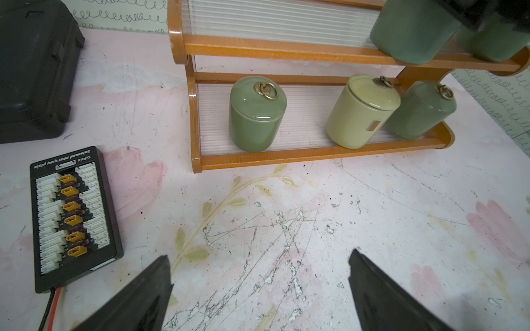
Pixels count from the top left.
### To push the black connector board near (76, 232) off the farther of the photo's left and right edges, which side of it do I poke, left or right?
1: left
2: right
1: left

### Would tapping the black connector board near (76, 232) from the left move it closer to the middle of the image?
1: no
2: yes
2: yes

